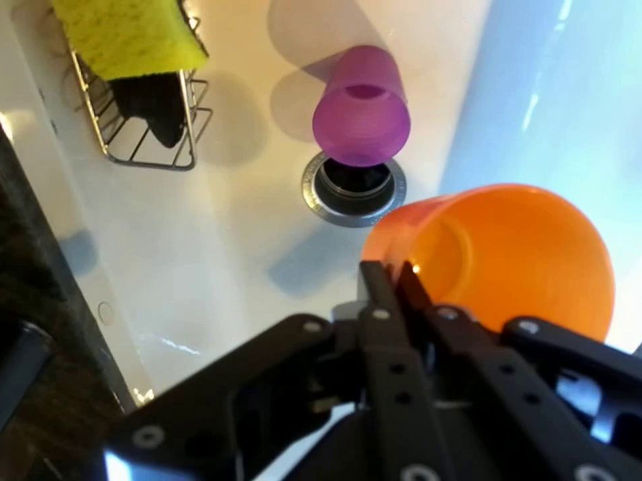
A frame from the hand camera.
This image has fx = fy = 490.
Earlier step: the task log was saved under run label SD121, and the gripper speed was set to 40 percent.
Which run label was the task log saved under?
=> The task log was saved under run label SD121.
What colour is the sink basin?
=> White
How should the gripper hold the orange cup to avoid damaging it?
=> Grip its wall gently, without squeezing hard enough to bend or crack it.
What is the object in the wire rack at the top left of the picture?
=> It is a sponge.
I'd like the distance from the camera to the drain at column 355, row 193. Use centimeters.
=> Approximately 55.7 cm
